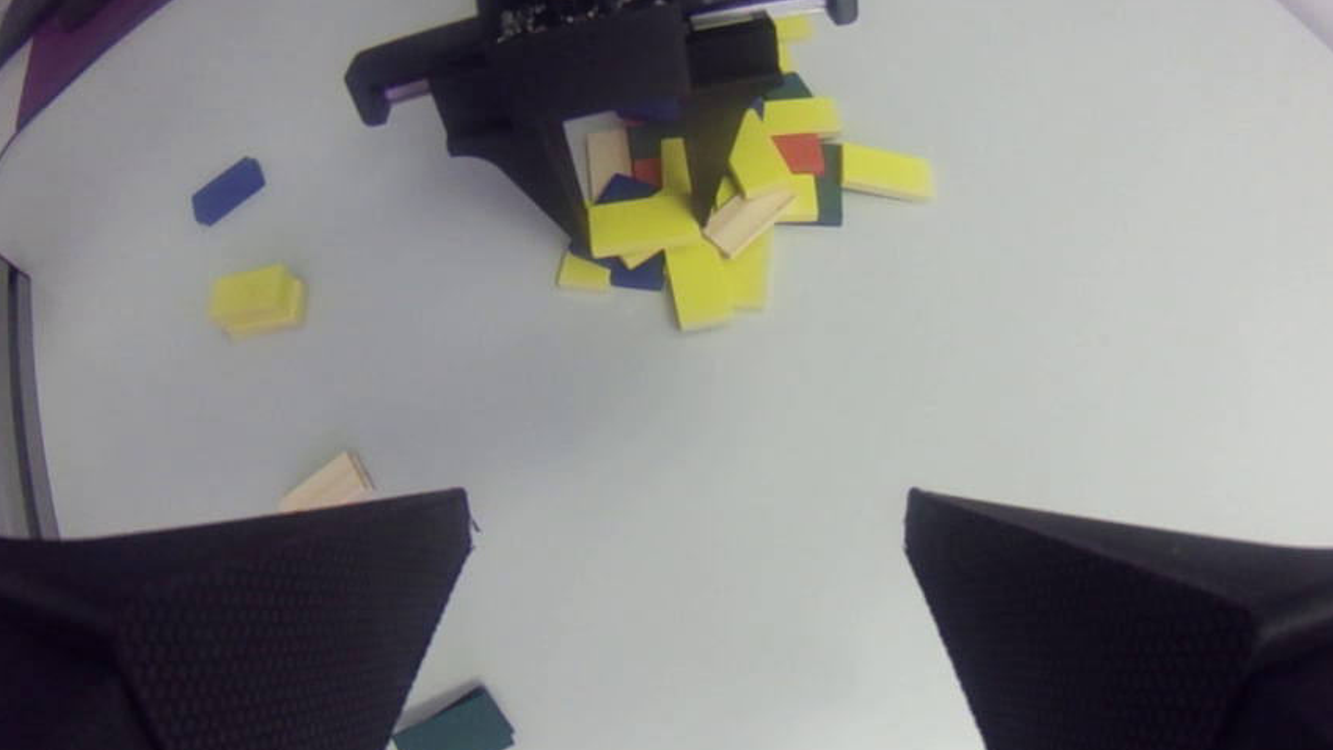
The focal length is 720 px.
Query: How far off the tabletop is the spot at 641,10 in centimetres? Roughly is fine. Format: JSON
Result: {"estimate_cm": 16}
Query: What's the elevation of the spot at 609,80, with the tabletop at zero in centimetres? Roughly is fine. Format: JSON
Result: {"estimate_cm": 15}
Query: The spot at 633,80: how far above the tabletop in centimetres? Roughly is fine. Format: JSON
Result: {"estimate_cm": 15}
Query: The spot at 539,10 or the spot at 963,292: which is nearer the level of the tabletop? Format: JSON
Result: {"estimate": "spot at 963,292"}
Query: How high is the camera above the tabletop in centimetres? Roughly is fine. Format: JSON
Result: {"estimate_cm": 26}
